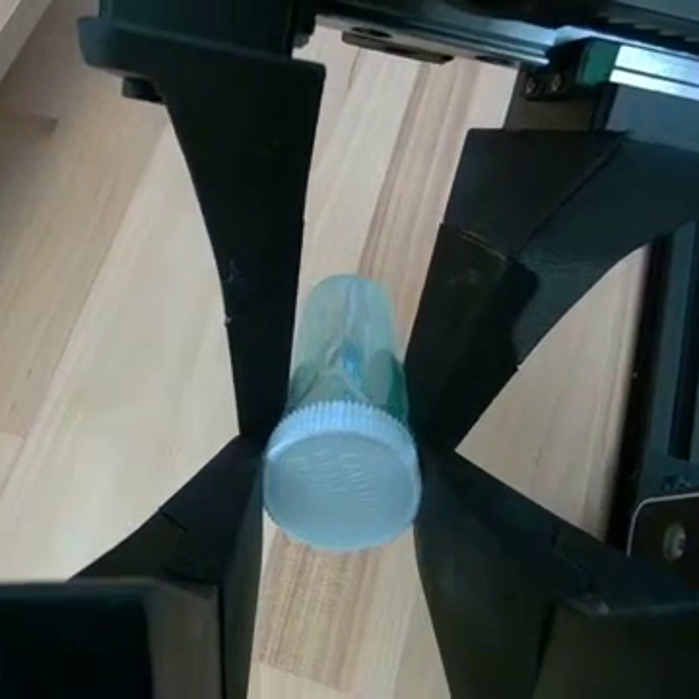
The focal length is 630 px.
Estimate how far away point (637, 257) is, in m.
0.224
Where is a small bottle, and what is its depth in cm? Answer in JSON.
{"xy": [340, 453], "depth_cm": 9.8}
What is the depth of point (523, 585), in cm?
6.2
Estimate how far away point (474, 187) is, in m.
0.120
